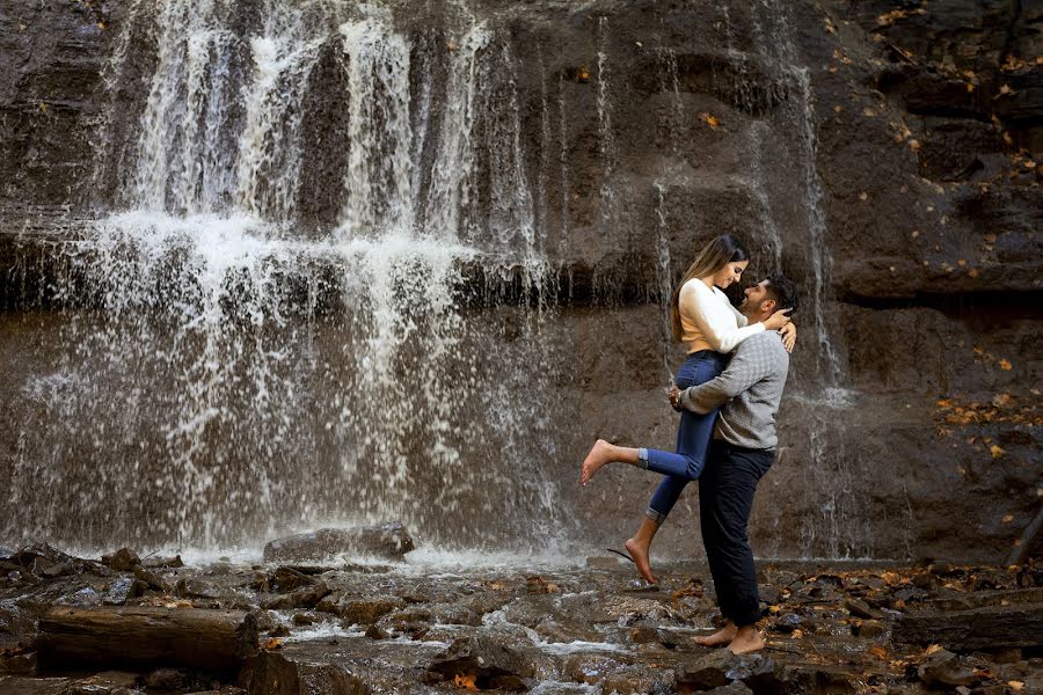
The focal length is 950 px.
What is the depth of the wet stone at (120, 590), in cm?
597.1
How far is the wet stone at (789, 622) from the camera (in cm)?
557.4
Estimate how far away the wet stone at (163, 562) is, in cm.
749.2
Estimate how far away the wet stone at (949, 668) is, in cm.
421.9
